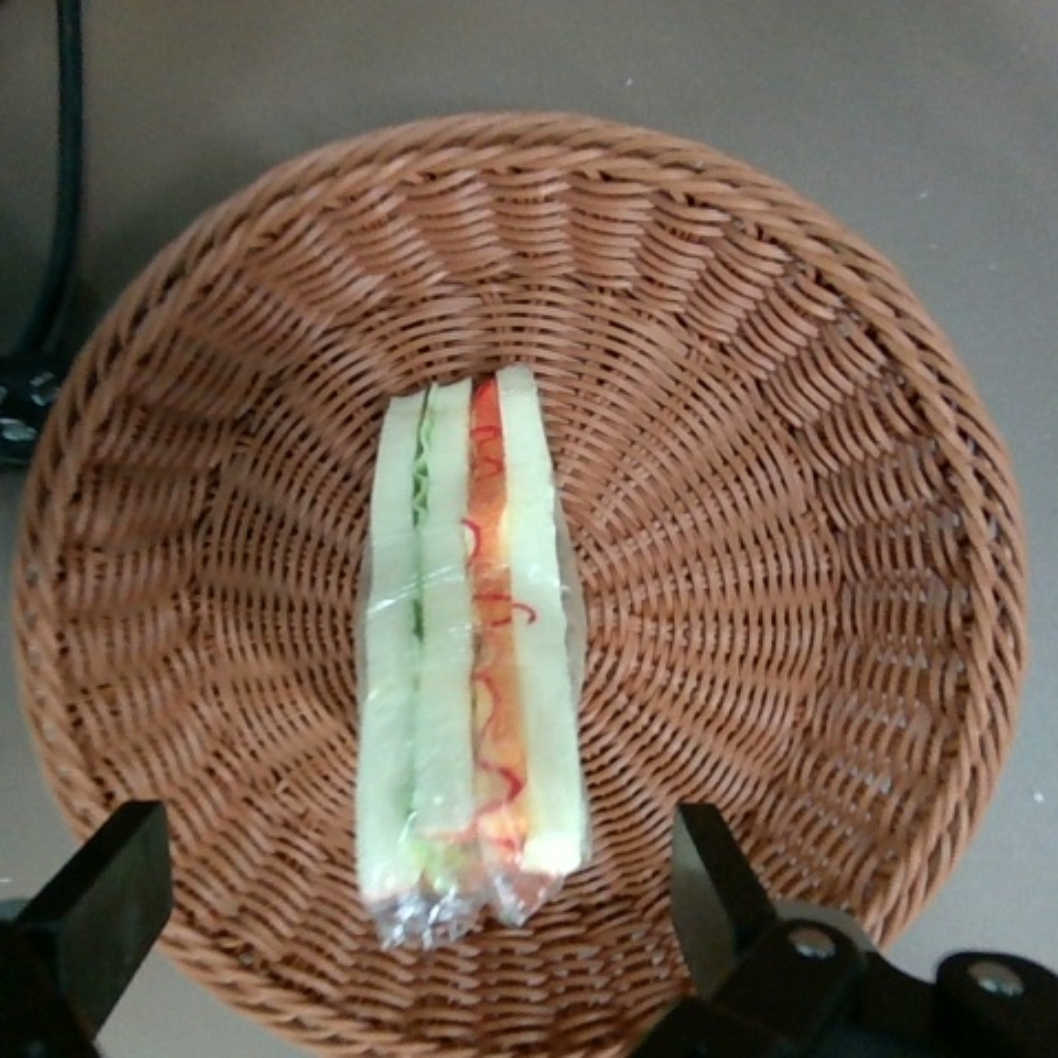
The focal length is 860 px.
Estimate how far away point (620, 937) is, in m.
0.29
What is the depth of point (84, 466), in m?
0.25
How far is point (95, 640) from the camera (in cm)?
26.3
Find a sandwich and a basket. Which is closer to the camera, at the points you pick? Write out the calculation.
Sandwich: pixel (463, 686), depth ≈ 19.7 cm
Basket: pixel (816, 419), depth ≈ 26.5 cm
Compare the depths: 19.7 < 26.5
Closer to the camera: sandwich
